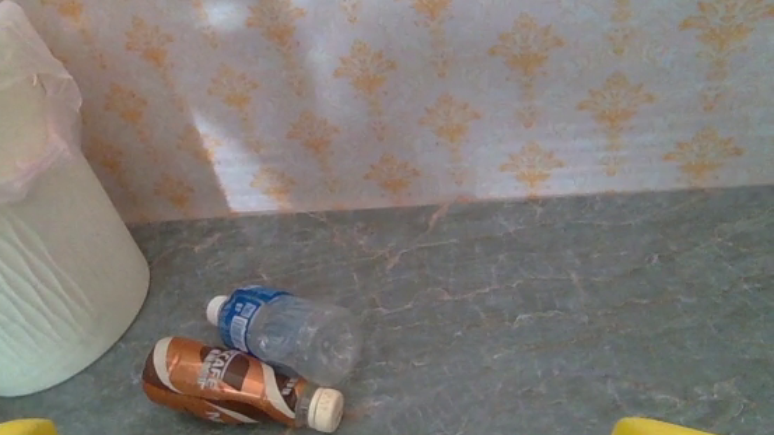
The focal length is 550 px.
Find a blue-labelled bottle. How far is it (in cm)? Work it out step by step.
Position in the image: (286, 329)
Opposite edges: (272, 365), (295, 295)
Size in pixels = √((295 − 272)² + (365 − 295)²) = 74 px
Real size ≈ 6.3 cm
Depth = focal length × real size ÷ size in pixels = 550 × 6.3 ÷ 74 = 46.8 cm
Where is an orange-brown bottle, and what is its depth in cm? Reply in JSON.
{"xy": [235, 385], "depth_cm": 42.3}
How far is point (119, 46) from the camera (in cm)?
56.2
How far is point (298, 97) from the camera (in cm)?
55.0
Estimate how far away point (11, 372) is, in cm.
53.5
